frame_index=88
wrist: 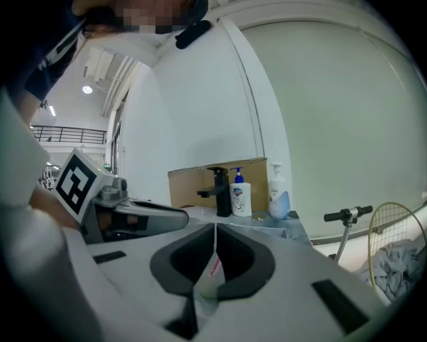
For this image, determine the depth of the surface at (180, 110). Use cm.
Roughly 62.7 centimeters.
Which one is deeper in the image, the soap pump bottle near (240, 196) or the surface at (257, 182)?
The surface at (257, 182).
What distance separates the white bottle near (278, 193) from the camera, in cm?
Roughly 25.5 centimeters.
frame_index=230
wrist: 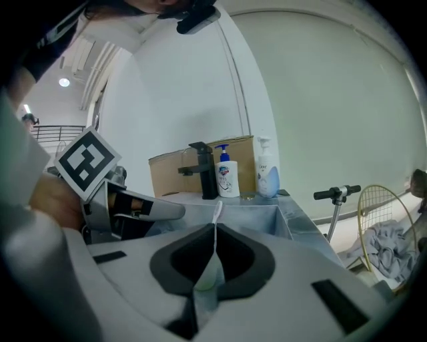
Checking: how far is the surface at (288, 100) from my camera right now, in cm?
Roughly 31.3 centimeters.
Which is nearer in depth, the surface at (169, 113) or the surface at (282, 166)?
The surface at (282, 166).
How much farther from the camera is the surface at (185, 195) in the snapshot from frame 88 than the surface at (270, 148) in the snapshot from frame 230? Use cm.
23.8 centimeters.
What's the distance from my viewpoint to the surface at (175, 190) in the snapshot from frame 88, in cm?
Roughly 61.5 centimeters.
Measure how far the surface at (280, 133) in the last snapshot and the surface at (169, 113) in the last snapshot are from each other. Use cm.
Roughly 57.2 centimeters.
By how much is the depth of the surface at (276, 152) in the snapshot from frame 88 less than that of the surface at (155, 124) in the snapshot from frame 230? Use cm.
19.9 centimeters.
